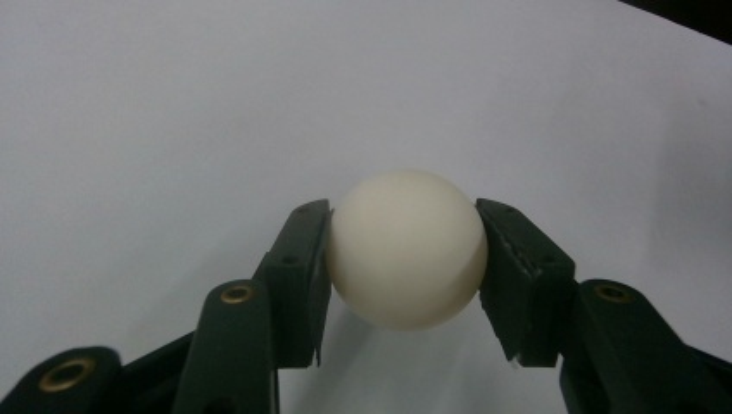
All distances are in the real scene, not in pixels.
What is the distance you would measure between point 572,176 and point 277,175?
13.9 centimetres

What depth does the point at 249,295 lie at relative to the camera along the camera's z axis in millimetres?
65

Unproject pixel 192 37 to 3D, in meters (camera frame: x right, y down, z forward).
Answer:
(-0.094, -0.092, 0.202)

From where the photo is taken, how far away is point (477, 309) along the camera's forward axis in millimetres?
137

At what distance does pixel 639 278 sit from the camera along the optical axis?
15.5cm

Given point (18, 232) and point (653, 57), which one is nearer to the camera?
point (18, 232)

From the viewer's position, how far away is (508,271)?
0.231 ft

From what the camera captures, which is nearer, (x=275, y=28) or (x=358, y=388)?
(x=358, y=388)

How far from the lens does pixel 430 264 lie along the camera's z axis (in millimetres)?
69

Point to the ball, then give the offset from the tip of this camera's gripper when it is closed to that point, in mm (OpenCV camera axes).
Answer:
[406,249], offset (-2, 0, -45)

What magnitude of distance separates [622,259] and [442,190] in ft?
0.419

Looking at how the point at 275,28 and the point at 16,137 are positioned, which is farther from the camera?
the point at 275,28

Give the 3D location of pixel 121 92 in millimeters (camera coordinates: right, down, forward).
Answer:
(-115, -54, 175)

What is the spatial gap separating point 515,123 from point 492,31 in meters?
0.082

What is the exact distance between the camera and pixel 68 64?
18.0 centimetres

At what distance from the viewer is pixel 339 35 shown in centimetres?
21.8

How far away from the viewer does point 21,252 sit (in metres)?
0.129

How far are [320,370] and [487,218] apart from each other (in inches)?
2.99
